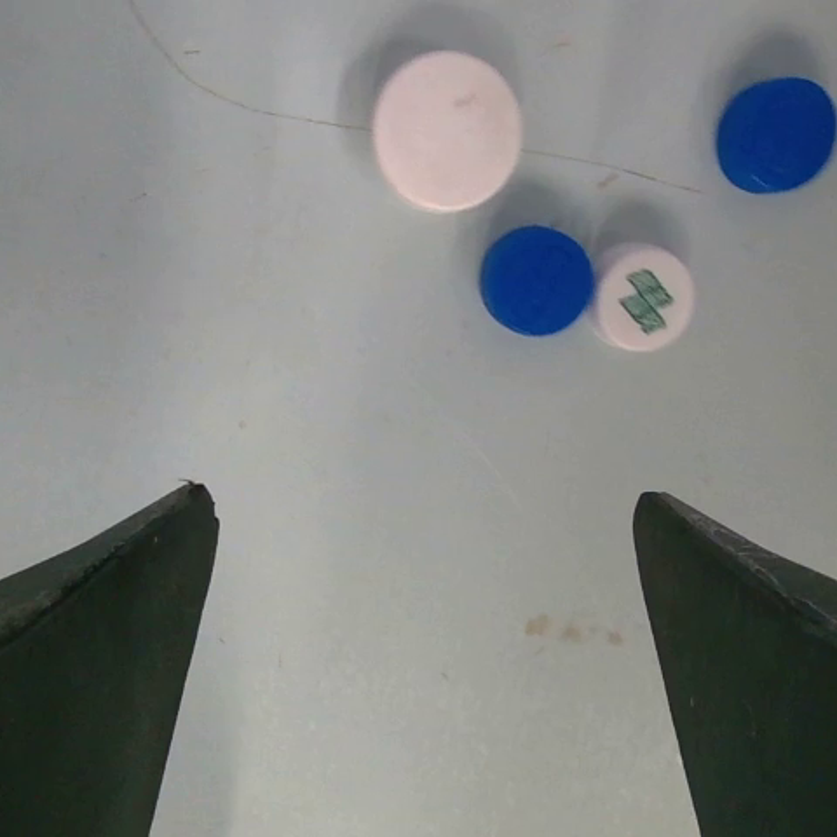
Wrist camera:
If a box is put right beside the blue cap @ (776, 126) on its right-hand side in the picture, is it horizontally closer to the white cap @ (449, 117) than the blue cap @ (776, 126) is?

No.

After turning the image 90 degrees counterclockwise, is the blue cap @ (776, 126) below or above the white cap @ (449, 117)?

Above.

